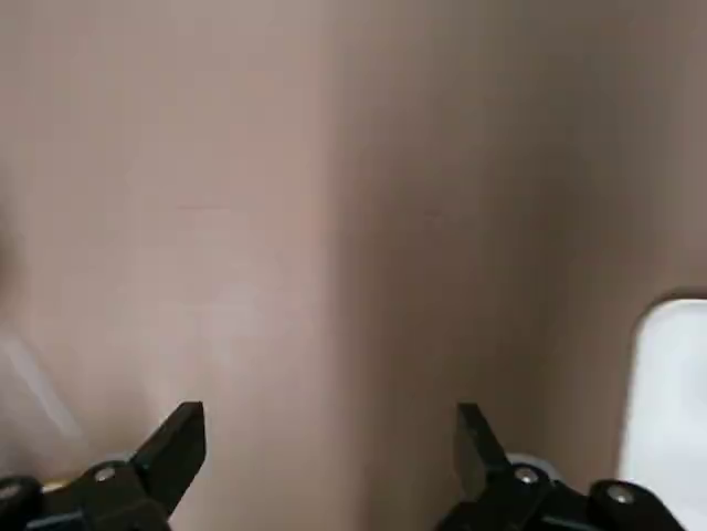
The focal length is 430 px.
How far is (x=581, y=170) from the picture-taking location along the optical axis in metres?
0.32

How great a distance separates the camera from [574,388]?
35.0 cm

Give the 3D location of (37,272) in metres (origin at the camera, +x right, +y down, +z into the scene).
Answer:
(-0.250, 0.001, 0.333)

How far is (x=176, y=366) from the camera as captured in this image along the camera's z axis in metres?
0.34

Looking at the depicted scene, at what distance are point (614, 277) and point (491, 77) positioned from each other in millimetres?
182

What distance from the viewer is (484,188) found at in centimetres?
32.5

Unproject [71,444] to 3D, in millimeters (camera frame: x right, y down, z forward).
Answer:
(-238, 144, 356)

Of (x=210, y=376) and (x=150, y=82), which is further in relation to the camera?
(x=210, y=376)

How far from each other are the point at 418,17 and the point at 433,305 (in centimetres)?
21.3

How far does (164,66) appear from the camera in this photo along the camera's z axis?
31.0 cm

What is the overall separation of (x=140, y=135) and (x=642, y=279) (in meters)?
0.40

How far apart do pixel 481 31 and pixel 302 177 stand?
0.17 metres

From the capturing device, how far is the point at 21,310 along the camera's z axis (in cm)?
33.8

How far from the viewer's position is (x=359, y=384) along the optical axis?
34.9 cm

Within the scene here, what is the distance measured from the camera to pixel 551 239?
1.086ft

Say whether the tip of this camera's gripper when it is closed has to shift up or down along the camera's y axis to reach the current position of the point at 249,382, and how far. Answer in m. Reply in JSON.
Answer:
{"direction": "down", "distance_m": 0.039}

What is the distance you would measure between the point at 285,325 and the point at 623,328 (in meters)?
0.27

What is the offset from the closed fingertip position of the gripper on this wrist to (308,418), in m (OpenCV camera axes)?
(-0.030, 0.071, 0.197)

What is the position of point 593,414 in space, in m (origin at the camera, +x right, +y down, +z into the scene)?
(0.198, 0.119, 0.354)

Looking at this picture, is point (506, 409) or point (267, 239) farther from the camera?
point (506, 409)

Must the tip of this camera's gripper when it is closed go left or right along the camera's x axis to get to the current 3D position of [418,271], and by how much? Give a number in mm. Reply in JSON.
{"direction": "right", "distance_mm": 57}

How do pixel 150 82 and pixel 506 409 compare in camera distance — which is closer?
pixel 150 82

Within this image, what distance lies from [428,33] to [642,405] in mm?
338

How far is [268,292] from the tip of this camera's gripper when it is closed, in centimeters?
19.3

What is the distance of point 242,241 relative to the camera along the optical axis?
1.083 feet
